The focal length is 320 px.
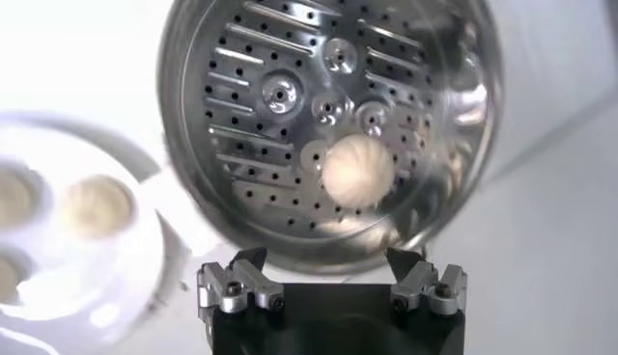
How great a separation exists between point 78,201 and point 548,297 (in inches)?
34.45

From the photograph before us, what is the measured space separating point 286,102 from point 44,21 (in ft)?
1.036

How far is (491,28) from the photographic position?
28.4 centimetres

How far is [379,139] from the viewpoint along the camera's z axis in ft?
1.134

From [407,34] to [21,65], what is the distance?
44.6cm

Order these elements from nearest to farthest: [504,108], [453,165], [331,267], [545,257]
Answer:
[331,267]
[453,165]
[504,108]
[545,257]

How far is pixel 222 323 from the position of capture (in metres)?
0.135

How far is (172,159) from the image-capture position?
0.762 feet

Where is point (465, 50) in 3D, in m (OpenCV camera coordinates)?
(0.150, -0.128, 0.311)

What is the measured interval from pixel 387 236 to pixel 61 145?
40.1 cm

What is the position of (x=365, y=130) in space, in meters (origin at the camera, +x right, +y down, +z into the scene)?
(0.056, -0.054, 0.340)

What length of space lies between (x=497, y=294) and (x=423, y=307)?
60.7 centimetres

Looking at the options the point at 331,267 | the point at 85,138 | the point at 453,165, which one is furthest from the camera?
the point at 85,138

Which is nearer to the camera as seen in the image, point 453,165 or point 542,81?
point 453,165

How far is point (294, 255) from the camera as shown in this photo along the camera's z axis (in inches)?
11.56

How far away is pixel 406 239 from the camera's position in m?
0.305

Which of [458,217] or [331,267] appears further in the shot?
[458,217]

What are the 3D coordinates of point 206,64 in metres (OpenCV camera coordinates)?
(-0.097, -0.107, 0.290)

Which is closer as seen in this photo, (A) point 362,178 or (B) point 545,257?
(A) point 362,178

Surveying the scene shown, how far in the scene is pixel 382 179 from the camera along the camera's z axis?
1.041ft

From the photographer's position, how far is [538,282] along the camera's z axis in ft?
2.165

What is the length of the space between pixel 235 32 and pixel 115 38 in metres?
0.208

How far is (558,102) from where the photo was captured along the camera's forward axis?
1.947 feet
